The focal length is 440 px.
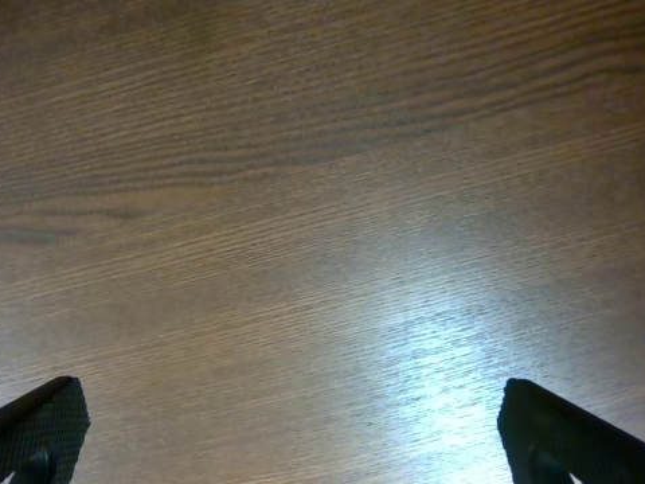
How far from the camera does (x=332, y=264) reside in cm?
24.3

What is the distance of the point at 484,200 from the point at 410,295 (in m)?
0.065

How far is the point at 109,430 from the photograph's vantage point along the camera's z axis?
25.7 cm

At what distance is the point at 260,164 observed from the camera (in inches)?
8.80

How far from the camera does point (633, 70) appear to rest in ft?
0.757

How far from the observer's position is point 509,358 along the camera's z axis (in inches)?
10.64

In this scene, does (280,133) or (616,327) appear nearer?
(280,133)

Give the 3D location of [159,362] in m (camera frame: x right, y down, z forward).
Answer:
(-0.096, 0.070, 0.248)

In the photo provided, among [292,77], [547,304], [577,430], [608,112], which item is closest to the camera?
[577,430]

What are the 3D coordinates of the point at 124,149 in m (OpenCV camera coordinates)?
(-0.101, -0.047, 0.214)

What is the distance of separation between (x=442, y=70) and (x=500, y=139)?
0.155 feet

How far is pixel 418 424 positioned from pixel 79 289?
21.8cm

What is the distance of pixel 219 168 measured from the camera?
0.222 metres

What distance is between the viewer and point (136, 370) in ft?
0.814

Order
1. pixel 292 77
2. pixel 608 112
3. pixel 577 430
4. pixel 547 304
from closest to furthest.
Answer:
1. pixel 577 430
2. pixel 292 77
3. pixel 608 112
4. pixel 547 304

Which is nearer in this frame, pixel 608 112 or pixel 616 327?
pixel 608 112

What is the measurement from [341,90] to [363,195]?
0.179 ft

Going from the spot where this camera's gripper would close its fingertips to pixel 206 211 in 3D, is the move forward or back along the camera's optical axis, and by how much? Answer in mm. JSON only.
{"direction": "forward", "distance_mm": 133}

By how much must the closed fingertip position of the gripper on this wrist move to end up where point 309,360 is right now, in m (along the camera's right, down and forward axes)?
(0.000, 0.036, 0.163)

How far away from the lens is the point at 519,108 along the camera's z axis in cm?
23.0

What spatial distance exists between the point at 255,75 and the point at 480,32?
4.39 inches

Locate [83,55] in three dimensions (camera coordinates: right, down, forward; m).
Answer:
(-0.115, -0.090, 0.201)

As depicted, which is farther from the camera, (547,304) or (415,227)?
(547,304)

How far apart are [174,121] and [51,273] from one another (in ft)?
0.356

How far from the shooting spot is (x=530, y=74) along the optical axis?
0.226 meters

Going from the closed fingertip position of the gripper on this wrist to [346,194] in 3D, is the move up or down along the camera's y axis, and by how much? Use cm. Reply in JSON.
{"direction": "up", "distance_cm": 6.0}

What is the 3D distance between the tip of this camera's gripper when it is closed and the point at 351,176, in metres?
0.154
